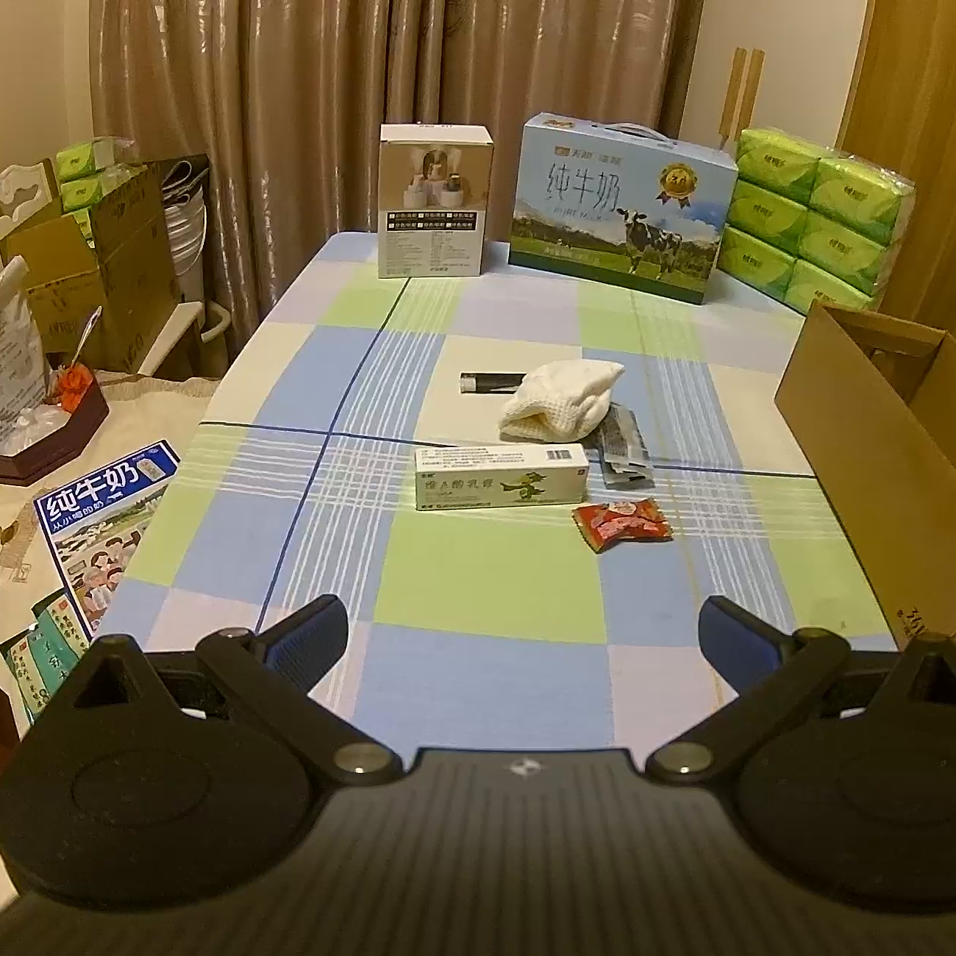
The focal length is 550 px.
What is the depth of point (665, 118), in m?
1.329
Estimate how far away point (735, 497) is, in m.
0.452
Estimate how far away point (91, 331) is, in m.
0.845
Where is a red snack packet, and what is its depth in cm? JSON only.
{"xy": [614, 522], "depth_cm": 39.7}
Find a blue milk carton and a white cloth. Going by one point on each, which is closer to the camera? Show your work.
Blue milk carton: pixel (622, 204), depth ≈ 64.1 cm
White cloth: pixel (561, 399), depth ≈ 43.8 cm
Comparison: 43.8 < 64.1
Closer: white cloth
